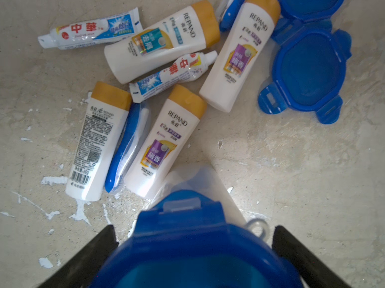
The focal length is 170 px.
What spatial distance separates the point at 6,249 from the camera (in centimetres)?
20.7

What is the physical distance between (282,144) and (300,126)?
0.031m

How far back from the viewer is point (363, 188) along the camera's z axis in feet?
0.707

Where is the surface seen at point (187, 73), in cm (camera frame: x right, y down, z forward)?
(-0.5, -7.3, 18.4)

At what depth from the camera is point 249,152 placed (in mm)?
206

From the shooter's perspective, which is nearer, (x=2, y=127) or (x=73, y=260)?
(x=73, y=260)

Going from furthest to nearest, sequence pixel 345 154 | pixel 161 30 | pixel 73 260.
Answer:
pixel 345 154 > pixel 161 30 > pixel 73 260

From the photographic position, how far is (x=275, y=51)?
19.6cm

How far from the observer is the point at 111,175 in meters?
0.188

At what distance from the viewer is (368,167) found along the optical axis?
0.213 m

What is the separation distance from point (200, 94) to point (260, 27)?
88mm

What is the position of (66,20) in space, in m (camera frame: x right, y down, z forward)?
(-0.141, -0.129, 0.186)

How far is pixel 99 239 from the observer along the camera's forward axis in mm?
82

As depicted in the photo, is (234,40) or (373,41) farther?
(373,41)

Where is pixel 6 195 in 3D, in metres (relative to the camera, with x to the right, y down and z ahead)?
(-0.221, 0.057, 0.201)

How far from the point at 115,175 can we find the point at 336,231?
0.286m

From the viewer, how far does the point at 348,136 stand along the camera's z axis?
0.209 m

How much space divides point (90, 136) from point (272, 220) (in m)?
0.234

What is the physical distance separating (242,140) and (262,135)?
0.083ft

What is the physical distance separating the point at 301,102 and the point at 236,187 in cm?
12.2

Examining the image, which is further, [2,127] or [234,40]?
[2,127]

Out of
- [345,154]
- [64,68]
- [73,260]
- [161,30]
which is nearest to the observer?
[73,260]

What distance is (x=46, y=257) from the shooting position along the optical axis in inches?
8.26
